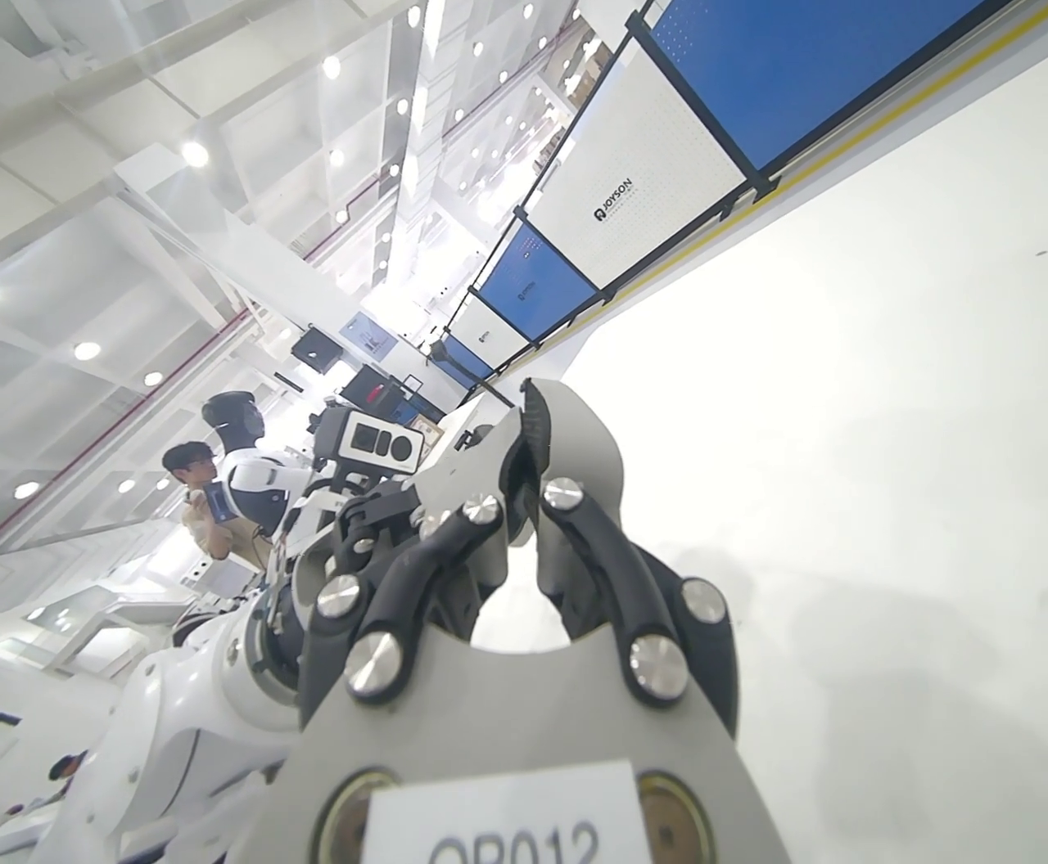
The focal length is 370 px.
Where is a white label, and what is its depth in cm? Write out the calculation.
Location: (580, 814)
Endpoints: (368, 812), (640, 812)
Size in pixels = 640 - 368 = 272 px
True size ≈ 3.4 cm
Distance = focal length · true size / size in pixels = 370 · 3.4 / 272 = 4.6 cm
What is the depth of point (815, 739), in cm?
14.0
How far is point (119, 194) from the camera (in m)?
2.713
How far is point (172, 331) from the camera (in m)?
3.966
